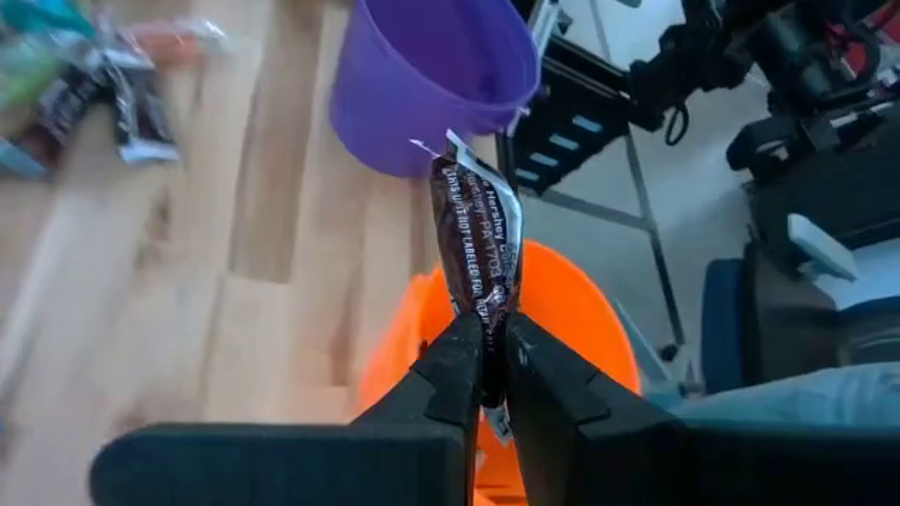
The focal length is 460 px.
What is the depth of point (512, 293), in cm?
10.9
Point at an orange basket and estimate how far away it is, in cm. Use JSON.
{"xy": [567, 307], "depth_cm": 28.0}
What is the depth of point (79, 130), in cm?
27.2
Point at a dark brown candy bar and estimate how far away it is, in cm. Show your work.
Position in the image: (473, 196)
Edge pixels: (446, 273), (520, 262)
Size in pixels = sqrt((520 - 446)^2 + (273 - 262)^2) = 75 px
Physical size ≈ 1.8 cm
Depth = focal length * physical size / size in pixels = 460 * 1.8 / 75 = 11.0 cm
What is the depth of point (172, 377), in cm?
24.9
